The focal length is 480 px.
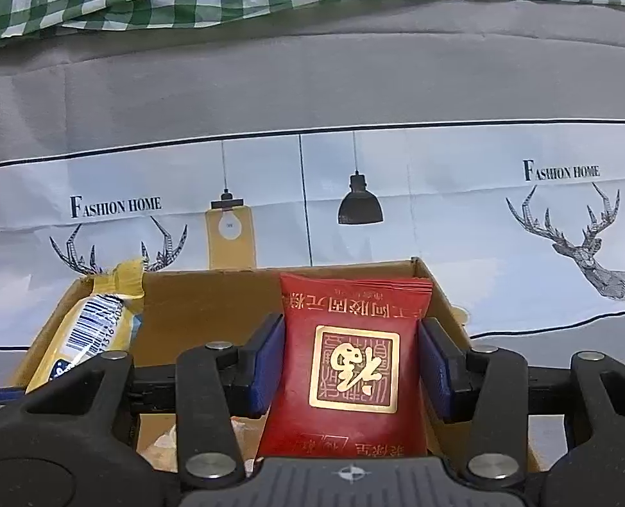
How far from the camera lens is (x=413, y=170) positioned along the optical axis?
2.002 feet

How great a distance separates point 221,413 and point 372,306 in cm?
6.3

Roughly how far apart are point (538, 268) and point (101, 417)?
0.590 m

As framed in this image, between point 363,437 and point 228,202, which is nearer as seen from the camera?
point 363,437

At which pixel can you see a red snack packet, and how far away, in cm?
[351, 362], 12.1 cm

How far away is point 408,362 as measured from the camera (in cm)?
12.1

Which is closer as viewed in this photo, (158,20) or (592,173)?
(158,20)

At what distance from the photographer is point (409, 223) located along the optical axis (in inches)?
23.97

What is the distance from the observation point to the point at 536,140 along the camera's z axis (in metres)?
0.609

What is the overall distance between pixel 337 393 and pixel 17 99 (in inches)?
25.43

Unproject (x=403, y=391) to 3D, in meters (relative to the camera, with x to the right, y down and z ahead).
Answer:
(0.022, 0.035, 0.117)

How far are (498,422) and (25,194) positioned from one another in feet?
2.170

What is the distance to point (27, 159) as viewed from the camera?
1.845ft

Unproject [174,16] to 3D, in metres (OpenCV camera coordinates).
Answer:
(-0.178, -0.291, 0.532)

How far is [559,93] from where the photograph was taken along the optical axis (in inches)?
23.73

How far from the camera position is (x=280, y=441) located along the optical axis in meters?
0.112

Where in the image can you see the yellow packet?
(92, 336)

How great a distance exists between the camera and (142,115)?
57.9 cm

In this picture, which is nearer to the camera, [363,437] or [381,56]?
[363,437]
